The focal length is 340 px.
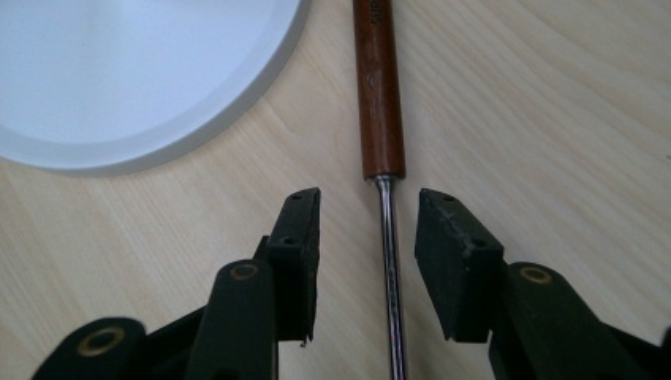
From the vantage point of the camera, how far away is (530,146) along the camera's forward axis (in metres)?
0.15

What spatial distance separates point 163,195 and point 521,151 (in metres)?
0.16

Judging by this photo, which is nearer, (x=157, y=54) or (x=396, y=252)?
(x=396, y=252)

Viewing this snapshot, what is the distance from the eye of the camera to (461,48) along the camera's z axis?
0.522 ft

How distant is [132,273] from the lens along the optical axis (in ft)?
0.50

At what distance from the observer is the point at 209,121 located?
0.15 m

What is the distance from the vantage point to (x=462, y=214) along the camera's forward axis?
0.280 ft

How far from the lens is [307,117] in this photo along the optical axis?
0.16 metres

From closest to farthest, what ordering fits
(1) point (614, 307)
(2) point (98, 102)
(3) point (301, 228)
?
(3) point (301, 228), (1) point (614, 307), (2) point (98, 102)

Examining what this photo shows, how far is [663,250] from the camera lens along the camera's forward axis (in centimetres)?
13.5

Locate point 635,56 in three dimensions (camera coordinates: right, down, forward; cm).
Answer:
(13.3, -5.9, 15.1)

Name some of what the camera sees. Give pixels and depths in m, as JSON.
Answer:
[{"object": "thin metal shaft", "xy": [388, 260], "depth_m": 0.134}, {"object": "wooden handle", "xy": [379, 87], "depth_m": 0.142}]

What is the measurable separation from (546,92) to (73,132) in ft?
0.71

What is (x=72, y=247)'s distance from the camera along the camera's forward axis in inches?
6.18

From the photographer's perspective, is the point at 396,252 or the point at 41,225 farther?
the point at 41,225

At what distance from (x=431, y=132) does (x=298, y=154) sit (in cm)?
6.0

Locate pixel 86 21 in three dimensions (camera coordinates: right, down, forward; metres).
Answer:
(-0.124, -0.085, 0.170)

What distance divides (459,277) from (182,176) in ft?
0.43
